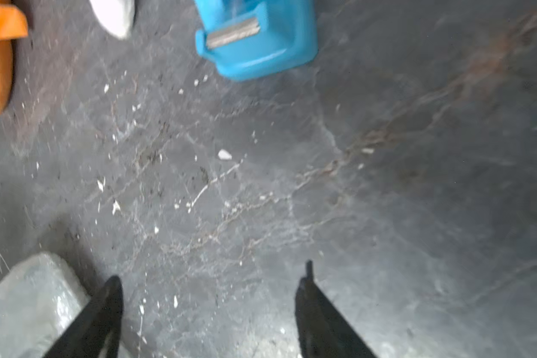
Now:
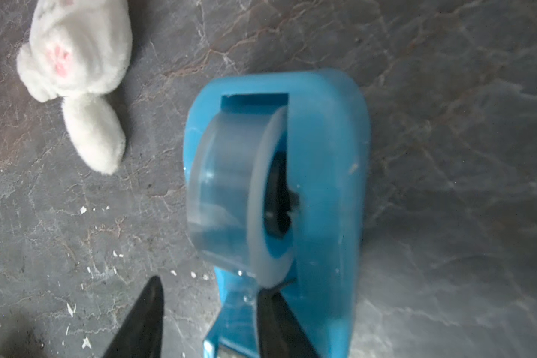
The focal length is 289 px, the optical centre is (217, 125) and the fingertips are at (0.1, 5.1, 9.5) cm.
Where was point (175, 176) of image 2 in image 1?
[174, 12]
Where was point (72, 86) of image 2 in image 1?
out of view
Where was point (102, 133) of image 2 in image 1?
out of view
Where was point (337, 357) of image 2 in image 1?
[304, 26]
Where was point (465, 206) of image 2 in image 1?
out of view
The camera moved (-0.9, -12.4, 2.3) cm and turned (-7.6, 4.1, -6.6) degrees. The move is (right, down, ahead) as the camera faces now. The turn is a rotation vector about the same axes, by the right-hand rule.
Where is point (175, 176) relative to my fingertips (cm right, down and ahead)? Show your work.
Match in image 1: (174, 12)
Lens distortion: small
With the camera's turn undone = (174, 12) rotated by (7.6, -4.1, 6.6) degrees = (166, -42)
Parallax in y = -42 − 176 = -218 px
Pixels from centre = -42 − 125 = -167 px
Depth = (focal length × move down − pixels from centre × move ahead) ÷ parallax = (289 × (-12.4) − (-167) × 2.3) ÷ (-218) = (-3583.6 − (-384.1)) ÷ (-218) = -3199.5 ÷ (-218) = 14.7 cm
Right of the camera = (x − centre x) × depth ÷ focal length = (175 − 217) × 14.7 ÷ 289 = -2.1 cm
Down from the camera = (y − centre y) × depth ÷ focal length = (176 − 125) × 14.7 ÷ 289 = 2.6 cm
Offset = (right, down, depth) − fingertips = (-2.1, 2.6, 14.7) − (0.1, 5.1, 9.5) = (-2.2, -2.5, 5.2) cm
Is that point where the fingertips would close? no
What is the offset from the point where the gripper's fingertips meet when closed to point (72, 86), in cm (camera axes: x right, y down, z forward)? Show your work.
Match in image 1: out of view, so can't triangulate
Depth by eye ≈ 13.8 cm
Right of the camera ≈ -6.9 cm
Down from the camera ≈ -1.7 cm
Offset = (right, down, depth) − fingertips = (-6.9, -1.7, 13.8) − (0.1, 5.1, 9.5) = (-7.0, -6.8, 4.3) cm
Is that point where the fingertips would close? no
